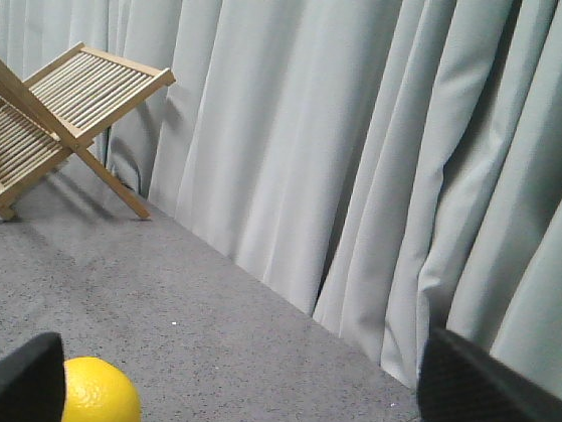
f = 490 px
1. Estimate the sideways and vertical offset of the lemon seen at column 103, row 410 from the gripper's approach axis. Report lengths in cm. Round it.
Move 10 centimetres to the left and 16 centimetres down.
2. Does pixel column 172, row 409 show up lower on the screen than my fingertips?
Yes.
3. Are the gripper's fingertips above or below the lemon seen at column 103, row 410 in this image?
The gripper's fingertips appear above the lemon seen at column 103, row 410 in the image.
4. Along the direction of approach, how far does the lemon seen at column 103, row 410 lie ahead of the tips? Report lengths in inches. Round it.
It's 7 inches.
